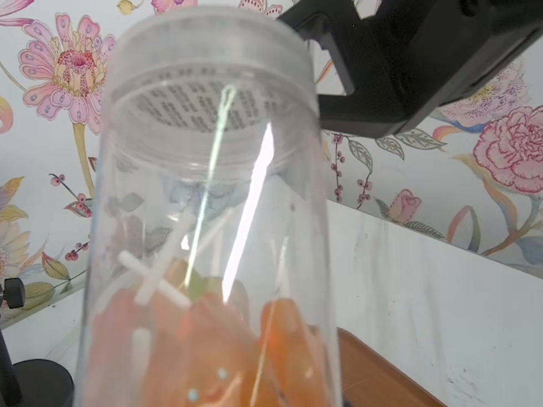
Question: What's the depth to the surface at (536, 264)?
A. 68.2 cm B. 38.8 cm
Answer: A

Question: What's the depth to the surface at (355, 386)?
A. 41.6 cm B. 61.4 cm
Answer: A

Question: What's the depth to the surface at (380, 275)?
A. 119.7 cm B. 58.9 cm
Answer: B

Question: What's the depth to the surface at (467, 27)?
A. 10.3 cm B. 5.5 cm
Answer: A

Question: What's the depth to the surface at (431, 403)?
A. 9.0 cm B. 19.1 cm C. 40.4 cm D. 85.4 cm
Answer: C

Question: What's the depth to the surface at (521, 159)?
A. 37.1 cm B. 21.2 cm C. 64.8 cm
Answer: C

